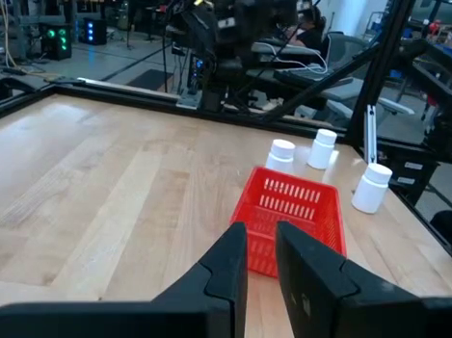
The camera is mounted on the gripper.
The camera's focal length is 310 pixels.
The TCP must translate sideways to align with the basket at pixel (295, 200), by 8 centimeters right.
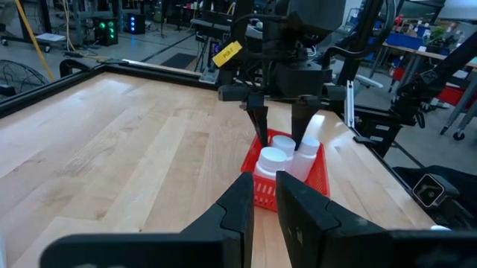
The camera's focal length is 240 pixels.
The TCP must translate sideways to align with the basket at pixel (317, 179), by 10 centimeters right.
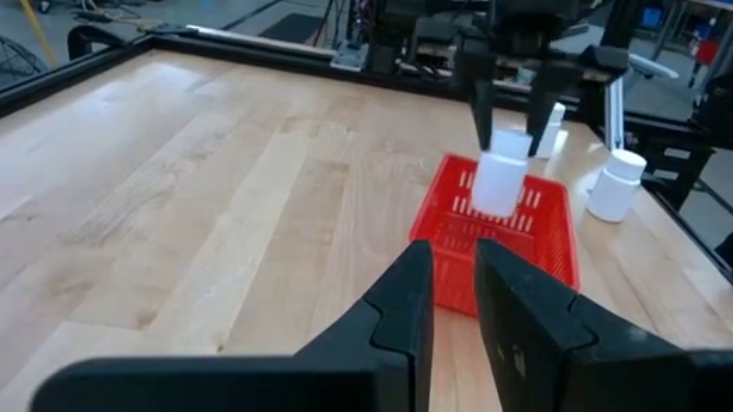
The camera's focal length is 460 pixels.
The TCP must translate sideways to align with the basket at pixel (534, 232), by 10 centimeters right.
